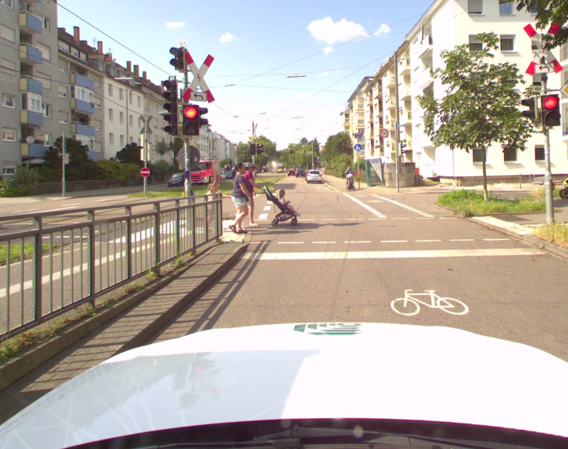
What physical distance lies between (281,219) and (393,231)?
3.12 meters

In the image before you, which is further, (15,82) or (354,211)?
(15,82)

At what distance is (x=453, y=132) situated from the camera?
1365 centimetres

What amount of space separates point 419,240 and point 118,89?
58469 mm

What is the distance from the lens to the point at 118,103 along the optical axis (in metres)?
57.5

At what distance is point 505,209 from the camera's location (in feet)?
39.5

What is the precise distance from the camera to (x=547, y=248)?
7.01 m

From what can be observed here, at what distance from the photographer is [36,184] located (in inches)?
1251

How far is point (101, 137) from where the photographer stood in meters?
53.7

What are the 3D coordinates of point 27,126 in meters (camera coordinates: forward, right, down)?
(36.48, -21.37, -8.28)

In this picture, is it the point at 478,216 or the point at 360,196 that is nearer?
the point at 478,216

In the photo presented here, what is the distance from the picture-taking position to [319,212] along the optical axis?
1434 centimetres

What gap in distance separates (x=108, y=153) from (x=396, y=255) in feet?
180

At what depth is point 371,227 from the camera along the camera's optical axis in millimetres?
10433

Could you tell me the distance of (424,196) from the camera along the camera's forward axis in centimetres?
2110

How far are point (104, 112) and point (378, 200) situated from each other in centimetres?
4596

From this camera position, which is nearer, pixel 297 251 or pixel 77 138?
pixel 297 251

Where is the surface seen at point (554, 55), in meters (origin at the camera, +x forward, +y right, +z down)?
(8.87, 6.43, -3.90)

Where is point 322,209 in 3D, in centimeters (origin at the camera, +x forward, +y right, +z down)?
(1581, 154, -60)

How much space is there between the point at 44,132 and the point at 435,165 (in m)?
36.2

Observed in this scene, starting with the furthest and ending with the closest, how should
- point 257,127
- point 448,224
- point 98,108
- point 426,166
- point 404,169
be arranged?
point 98,108
point 426,166
point 404,169
point 257,127
point 448,224

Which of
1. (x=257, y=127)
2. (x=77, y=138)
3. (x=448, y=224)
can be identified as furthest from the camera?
(x=77, y=138)

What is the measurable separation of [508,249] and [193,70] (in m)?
8.09
